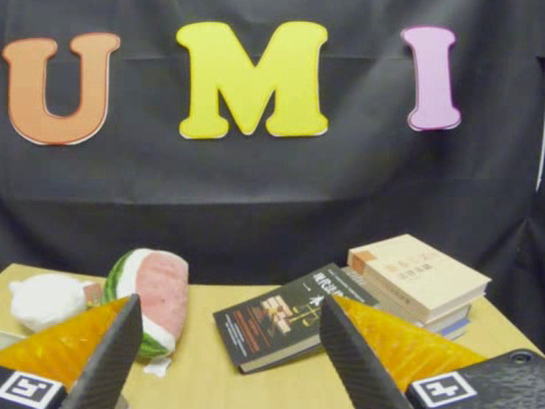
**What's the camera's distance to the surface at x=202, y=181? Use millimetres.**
841 millimetres

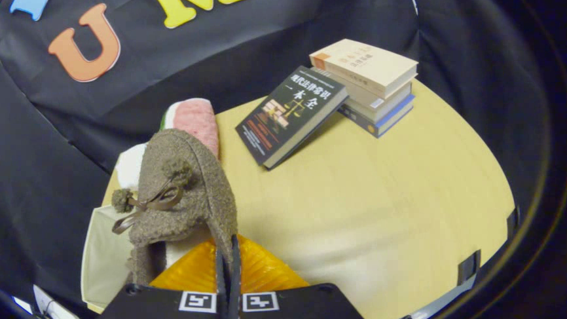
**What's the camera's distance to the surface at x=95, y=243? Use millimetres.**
263 millimetres

